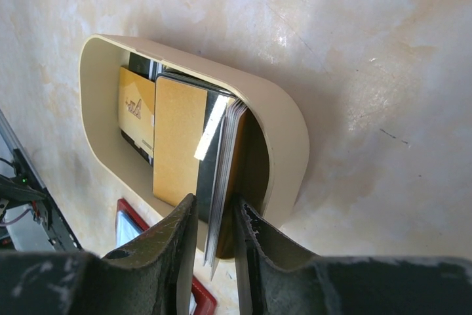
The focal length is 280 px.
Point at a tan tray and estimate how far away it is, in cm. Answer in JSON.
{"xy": [98, 82], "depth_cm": 23.4}
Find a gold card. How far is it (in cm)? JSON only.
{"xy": [136, 90], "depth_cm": 22.2}
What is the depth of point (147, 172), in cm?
23.1
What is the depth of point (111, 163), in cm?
23.5
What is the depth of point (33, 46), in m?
0.411
